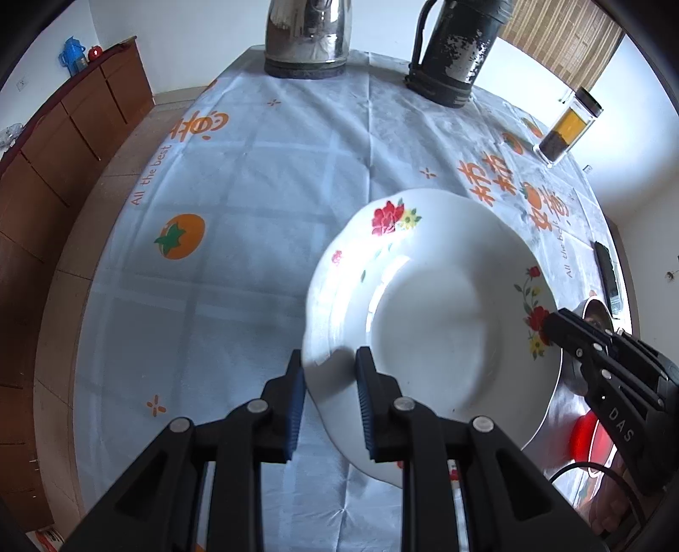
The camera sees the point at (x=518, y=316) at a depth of 15.0 centimetres.
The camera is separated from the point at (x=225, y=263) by 22.5 centimetres.
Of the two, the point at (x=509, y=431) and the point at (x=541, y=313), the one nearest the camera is the point at (x=509, y=431).
